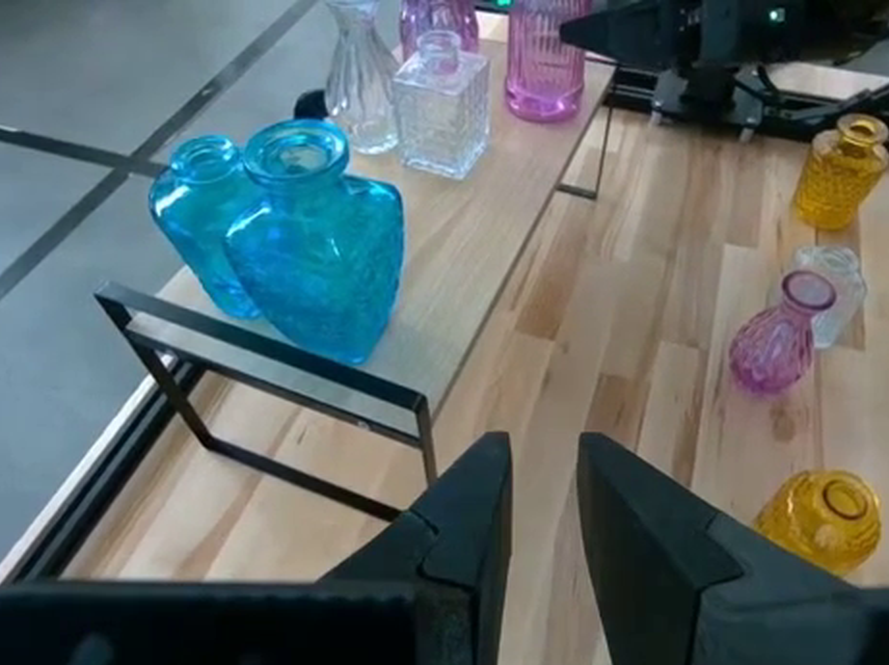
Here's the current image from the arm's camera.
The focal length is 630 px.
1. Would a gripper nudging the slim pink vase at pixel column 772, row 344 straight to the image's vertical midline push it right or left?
left
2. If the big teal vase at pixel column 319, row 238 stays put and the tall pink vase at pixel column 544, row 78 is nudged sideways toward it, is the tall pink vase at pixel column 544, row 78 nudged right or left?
left
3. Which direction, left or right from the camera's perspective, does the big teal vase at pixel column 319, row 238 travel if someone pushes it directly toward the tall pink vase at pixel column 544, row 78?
right
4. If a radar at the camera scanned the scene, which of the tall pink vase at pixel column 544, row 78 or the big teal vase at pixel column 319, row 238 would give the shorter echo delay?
the big teal vase
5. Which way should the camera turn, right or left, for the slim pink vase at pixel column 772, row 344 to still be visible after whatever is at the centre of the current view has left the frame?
right
